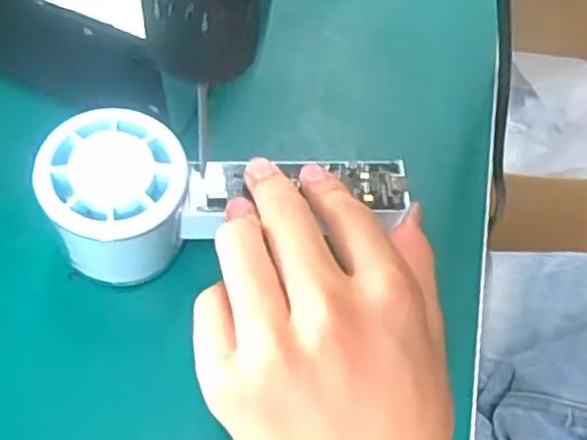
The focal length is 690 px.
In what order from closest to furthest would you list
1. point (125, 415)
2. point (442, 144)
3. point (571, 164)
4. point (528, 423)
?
point (125, 415), point (442, 144), point (528, 423), point (571, 164)

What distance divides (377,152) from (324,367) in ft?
0.53

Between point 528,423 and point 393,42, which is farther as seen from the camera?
point 528,423

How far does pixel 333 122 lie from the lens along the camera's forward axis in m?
0.36

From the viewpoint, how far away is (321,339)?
21.4cm

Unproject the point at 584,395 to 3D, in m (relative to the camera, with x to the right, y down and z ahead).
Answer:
(0.186, 0.112, 0.446)

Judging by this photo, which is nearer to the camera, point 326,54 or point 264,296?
point 264,296

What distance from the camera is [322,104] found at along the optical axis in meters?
0.36

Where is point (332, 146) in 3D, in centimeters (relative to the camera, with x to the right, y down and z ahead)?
(2.0, -3.8, 35.4)

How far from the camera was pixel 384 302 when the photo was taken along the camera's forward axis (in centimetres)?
22.0

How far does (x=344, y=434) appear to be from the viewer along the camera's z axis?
8.74 inches

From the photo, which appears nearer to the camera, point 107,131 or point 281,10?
point 107,131

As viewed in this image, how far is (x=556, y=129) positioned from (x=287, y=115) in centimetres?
83.8

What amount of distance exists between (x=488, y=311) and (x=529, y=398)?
0.11m

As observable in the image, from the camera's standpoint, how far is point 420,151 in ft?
1.15

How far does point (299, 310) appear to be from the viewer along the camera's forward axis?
218 millimetres

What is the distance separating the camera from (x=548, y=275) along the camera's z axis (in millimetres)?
549

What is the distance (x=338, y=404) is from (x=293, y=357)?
0.071 ft

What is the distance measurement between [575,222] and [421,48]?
0.52 metres

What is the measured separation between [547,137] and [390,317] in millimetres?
949

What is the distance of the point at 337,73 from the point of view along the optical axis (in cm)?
37.0

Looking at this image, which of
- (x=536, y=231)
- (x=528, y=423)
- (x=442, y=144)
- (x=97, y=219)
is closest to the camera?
(x=97, y=219)

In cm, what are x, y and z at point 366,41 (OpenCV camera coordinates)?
(3.9, -9.5, 37.1)
